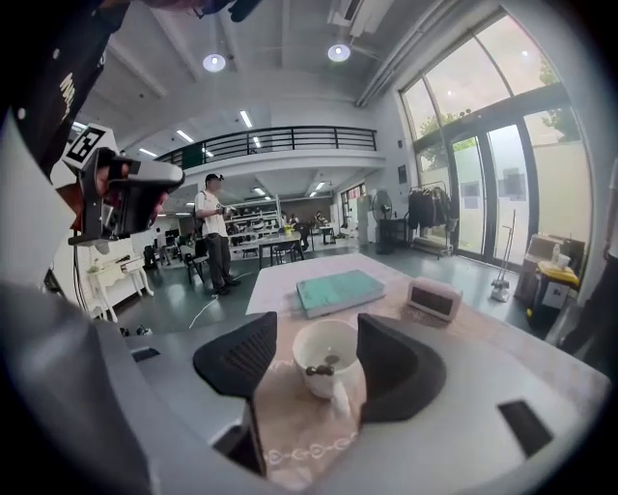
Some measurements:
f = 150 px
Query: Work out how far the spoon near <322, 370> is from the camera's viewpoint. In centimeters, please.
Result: 12.5 centimeters
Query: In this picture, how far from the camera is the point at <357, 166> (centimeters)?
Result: 396.7 centimeters
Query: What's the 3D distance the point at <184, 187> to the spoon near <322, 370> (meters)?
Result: 5.303 meters
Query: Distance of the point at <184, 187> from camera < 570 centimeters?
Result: Yes
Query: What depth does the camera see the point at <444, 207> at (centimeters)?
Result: 228.9 centimeters
